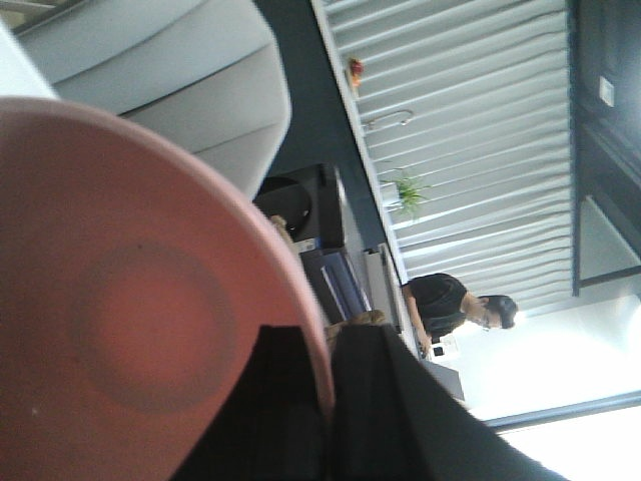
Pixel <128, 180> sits 12.7 centimeters from the camera.
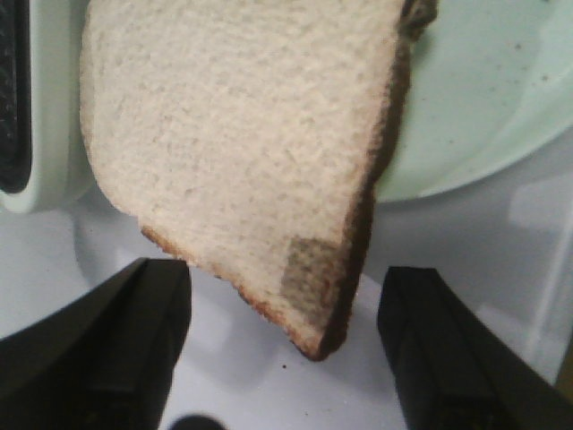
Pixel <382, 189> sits 13.9 centimeters from the camera.
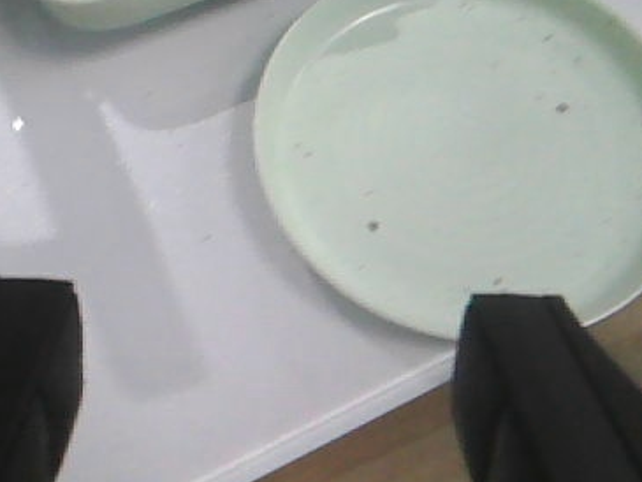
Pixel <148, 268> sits 37.1 centimeters from the camera.
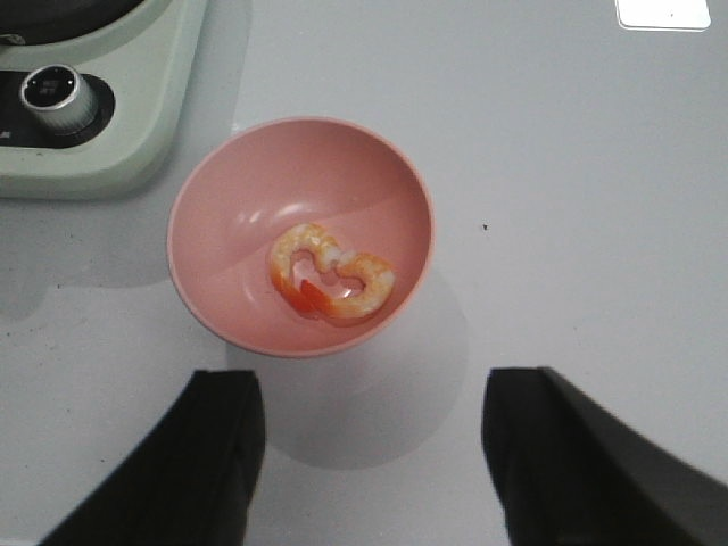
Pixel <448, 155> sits 36.7 centimeters from the camera.
